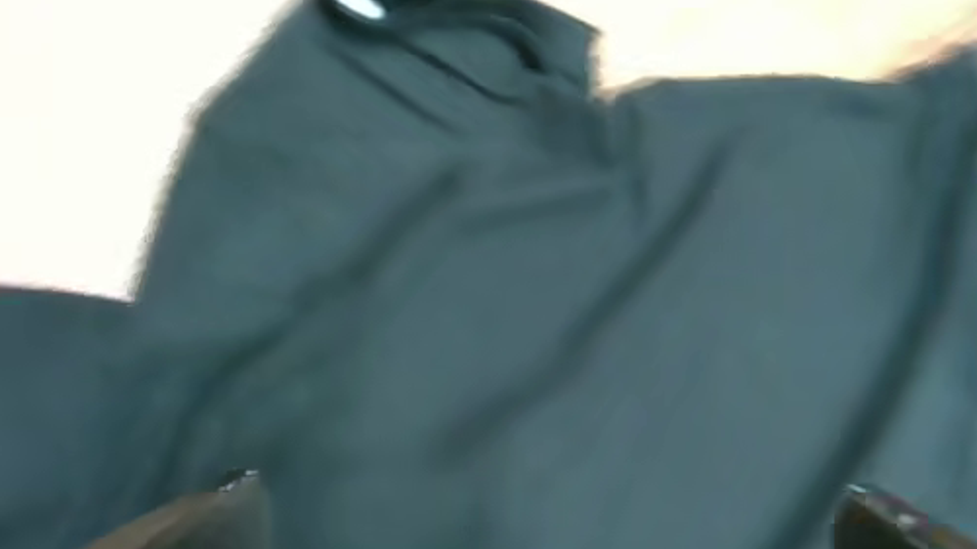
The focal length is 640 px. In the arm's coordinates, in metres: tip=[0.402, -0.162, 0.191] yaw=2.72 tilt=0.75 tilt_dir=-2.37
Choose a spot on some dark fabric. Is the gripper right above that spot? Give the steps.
Dark fabric: at (559, 319)
Spot straight below the gripper: (406, 457)
Error right in the picture ~ 0.070 m
Error up in the picture ~ 0.066 m
Picture right, in the arm's axes = (cos(yaw), sin(yaw)) = (cos(2.72), sin(2.72)) = (-0.912, 0.409)
Picture up, in the arm's axes = (-sin(yaw), cos(yaw)) = (-0.409, -0.912)
Move = error right * picture right + error up * picture up = 0.070 * (-0.912, 0.409) + 0.066 * (-0.409, -0.912) = (-0.091, -0.032) m
New position = tip + move = (0.402, -0.162) + (-0.091, -0.032) = (0.311, -0.194) m
Length of the move = sqrt((-0.091)**2 + (-0.032)**2) = 0.096 m
Lined up (within 0.02 m)? 0.096 >= 0.02, so no
